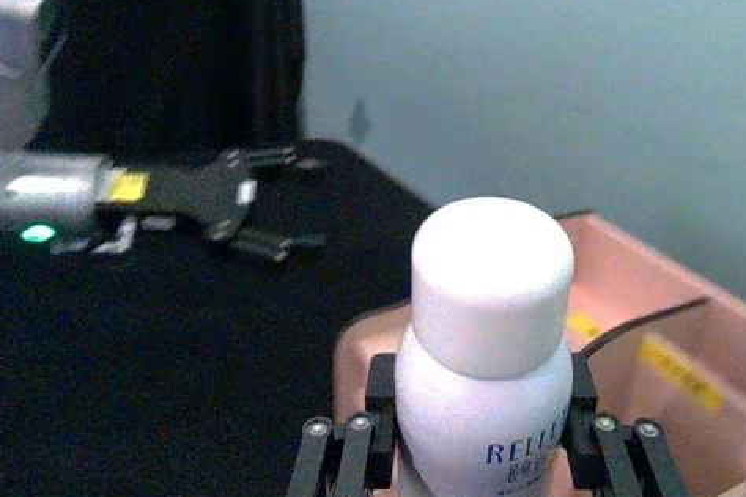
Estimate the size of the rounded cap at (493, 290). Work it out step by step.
Physical span ≈ 3.8 cm
Edge pixels: (493, 197), (493, 378)
Span in pixels = 378 - 197 = 181 px
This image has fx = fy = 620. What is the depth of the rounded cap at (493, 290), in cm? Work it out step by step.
Distance from the camera = focal length × physical span / span in pixels = 620 × 3.8 / 181 = 13.0 cm
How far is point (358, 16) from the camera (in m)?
0.857
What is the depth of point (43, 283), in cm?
54.4
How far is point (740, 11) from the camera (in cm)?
39.9
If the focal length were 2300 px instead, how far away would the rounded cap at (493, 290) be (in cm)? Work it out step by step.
Distance from the camera = focal length × physical span / span in pixels = 2300 × 3.8 / 181 = 48.3 cm
